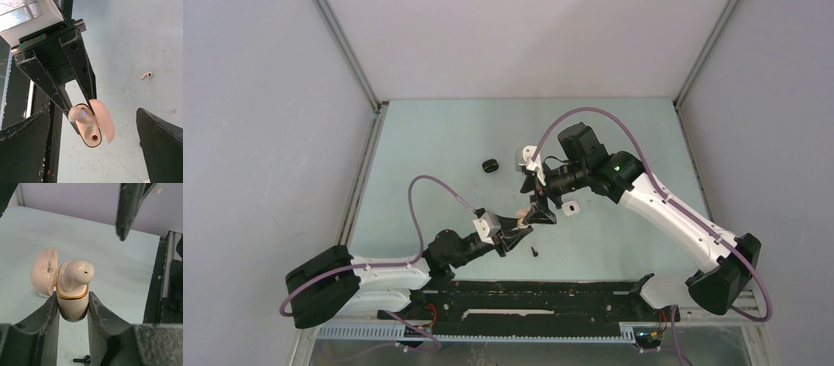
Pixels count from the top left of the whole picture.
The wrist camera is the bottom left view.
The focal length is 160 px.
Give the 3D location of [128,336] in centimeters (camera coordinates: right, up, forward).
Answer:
(0.9, -1.6, 4.3)

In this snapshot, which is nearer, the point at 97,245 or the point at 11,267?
the point at 11,267

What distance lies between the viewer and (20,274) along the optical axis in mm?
426

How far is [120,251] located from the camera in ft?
1.792

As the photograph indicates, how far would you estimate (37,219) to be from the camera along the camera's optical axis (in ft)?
2.258

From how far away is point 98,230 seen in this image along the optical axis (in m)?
0.646

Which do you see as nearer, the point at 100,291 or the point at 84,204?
the point at 100,291

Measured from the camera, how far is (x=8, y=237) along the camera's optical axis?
561 millimetres

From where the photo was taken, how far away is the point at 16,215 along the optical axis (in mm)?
712

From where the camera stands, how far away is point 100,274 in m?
0.451

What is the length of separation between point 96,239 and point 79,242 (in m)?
0.064

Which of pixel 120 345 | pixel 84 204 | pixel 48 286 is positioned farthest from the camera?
pixel 84 204

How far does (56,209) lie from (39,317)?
789 millimetres

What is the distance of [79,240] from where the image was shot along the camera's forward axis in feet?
1.900

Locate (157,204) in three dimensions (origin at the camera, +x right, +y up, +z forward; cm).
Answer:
(24.2, 26.1, 62.7)

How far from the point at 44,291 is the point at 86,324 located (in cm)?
25.0

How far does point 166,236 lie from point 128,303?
1.422 ft
